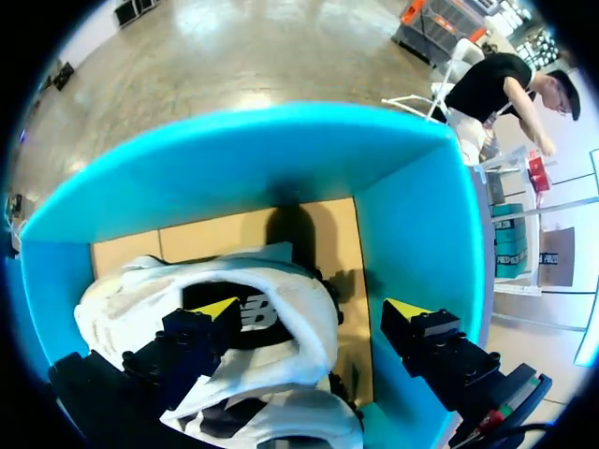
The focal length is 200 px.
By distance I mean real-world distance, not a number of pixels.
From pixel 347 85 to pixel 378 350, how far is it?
1566mm

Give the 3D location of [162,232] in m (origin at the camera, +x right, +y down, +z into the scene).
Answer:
(-0.157, 0.002, 0.163)

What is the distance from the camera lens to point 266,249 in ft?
0.590

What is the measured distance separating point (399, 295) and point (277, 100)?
4.218 ft

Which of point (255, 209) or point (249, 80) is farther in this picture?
point (249, 80)

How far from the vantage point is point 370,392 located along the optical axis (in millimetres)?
196

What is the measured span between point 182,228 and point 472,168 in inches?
18.86

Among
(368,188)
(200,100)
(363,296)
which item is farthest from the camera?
(200,100)

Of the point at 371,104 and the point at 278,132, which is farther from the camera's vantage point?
the point at 371,104

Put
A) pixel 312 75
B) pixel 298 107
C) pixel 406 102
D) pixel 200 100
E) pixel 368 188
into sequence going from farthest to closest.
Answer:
pixel 406 102 → pixel 312 75 → pixel 200 100 → pixel 368 188 → pixel 298 107

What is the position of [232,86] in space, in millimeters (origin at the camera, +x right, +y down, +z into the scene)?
(-538, -967, 987)

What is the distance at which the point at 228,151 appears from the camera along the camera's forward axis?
6.7 centimetres

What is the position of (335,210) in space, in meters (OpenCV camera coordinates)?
(0.023, -0.021, 0.201)

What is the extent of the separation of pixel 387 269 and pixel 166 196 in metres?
0.174

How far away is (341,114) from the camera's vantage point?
0.201 feet

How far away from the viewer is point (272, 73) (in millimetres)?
1053

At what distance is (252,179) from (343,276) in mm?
139

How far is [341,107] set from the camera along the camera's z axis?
6.1cm

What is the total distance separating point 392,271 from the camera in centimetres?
15.2

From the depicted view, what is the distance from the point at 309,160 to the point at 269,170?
21 mm

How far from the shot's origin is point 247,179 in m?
0.101

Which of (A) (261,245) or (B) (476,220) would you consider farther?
(A) (261,245)

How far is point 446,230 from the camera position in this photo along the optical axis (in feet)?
0.297
